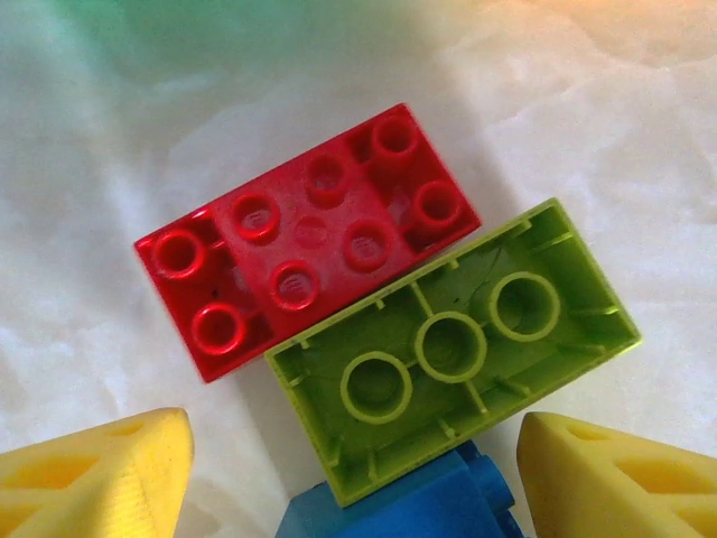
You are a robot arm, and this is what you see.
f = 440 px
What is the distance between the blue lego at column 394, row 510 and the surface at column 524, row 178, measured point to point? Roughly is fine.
About 81 mm
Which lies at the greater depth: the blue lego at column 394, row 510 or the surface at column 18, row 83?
The surface at column 18, row 83
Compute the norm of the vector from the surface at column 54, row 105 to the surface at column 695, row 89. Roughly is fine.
About 165 mm
